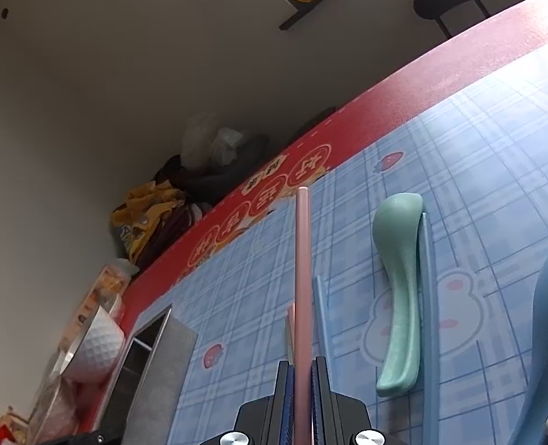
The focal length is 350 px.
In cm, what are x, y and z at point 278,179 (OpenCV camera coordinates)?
(0.6, -6.0, 48.6)

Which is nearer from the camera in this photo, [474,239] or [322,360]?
[322,360]

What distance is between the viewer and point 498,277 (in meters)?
0.132

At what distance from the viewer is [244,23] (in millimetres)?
1081

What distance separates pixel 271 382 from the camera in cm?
19.8

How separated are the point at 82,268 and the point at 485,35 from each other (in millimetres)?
1116

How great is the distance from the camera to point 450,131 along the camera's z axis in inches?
9.79

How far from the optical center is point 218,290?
1.206 ft

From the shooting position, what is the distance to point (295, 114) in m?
1.230

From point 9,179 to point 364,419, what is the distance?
4.020 ft

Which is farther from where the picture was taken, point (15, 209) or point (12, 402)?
point (15, 209)

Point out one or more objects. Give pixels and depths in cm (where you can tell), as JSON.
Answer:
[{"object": "pink chopstick", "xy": [302, 276]}, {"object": "green spoon", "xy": [399, 287], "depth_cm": 16.8}]

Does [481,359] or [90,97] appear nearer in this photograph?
[481,359]

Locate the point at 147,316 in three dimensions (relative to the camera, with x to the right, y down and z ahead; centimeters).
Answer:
(-20.7, 14.5, 53.2)

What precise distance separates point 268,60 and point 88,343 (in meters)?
1.036

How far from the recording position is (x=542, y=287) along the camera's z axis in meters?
0.099

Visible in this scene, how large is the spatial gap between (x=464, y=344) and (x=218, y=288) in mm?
284

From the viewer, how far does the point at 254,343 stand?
24.4cm
